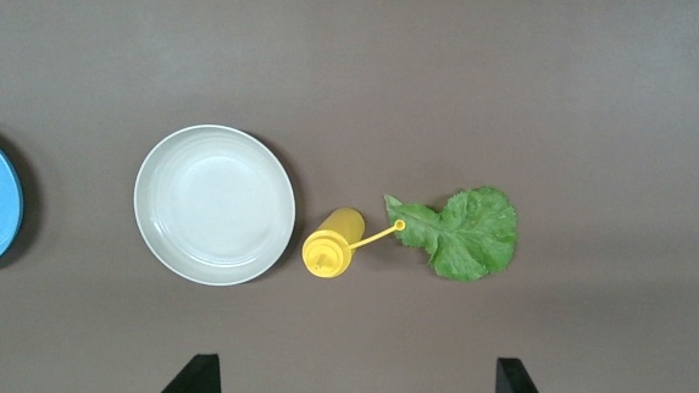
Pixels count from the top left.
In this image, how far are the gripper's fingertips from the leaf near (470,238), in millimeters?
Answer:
Looks like 422mm.
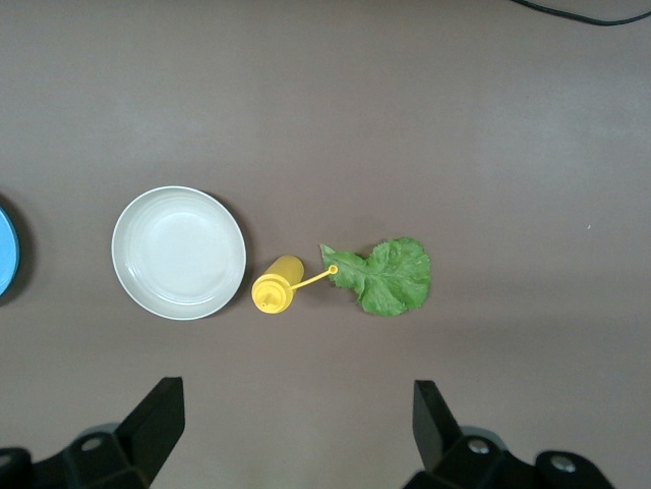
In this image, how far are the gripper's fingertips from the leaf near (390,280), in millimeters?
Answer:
Looks like 421mm.
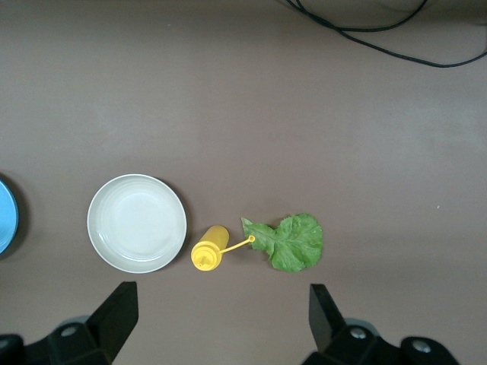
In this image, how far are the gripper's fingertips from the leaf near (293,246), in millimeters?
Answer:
Looks like 434mm.
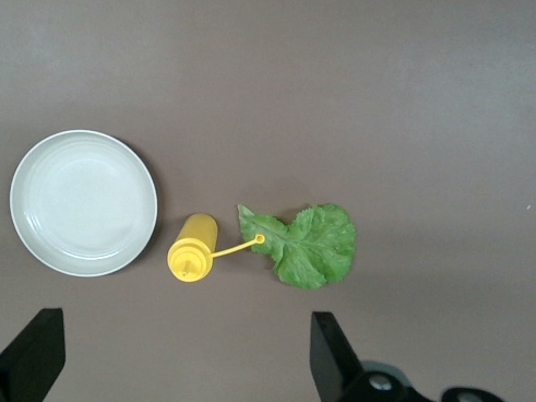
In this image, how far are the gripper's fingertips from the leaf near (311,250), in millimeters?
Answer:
Looks like 425mm.
